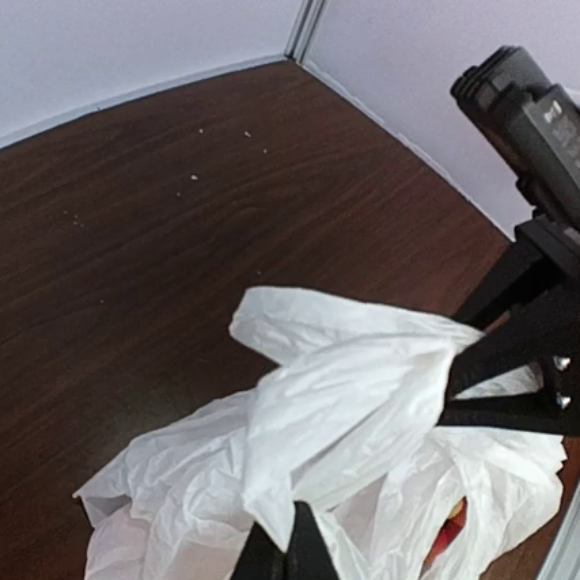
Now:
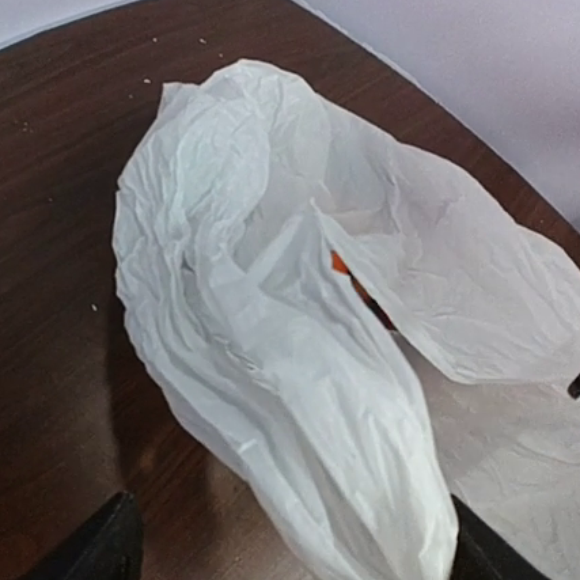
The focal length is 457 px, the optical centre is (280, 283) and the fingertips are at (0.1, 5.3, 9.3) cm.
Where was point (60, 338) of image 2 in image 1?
[115, 442]
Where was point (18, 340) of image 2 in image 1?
[74, 441]
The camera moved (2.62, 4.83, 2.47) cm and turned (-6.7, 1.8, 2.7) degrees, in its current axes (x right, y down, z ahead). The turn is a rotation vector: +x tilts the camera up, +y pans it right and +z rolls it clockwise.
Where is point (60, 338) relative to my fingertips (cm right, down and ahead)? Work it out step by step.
Match in image 1: (115, 442)
Lens distortion: too large to triangulate
Depth by eye ≈ 29.0 cm
Right of the camera ≈ -15.2 cm
Down from the camera ≈ 3.8 cm
From the fingertips = (right, down, depth) - fingertips = (-15.2, 3.8, 29.0) - (0.1, 5.3, 9.3) = (-15.3, -1.5, 19.7) cm
Is that point where the fingertips would close? no
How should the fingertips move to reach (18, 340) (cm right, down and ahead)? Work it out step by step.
Match in image 1: (74, 441)
Lens distortion: too large to triangulate
Depth by eye ≈ 27.9 cm
Right of the camera ≈ -18.1 cm
Down from the camera ≈ 3.9 cm
From the fingertips = (right, down, depth) - fingertips = (-18.1, 3.9, 27.9) - (0.1, 5.3, 9.3) = (-18.2, -1.4, 18.6) cm
Is that point where the fingertips would close? no
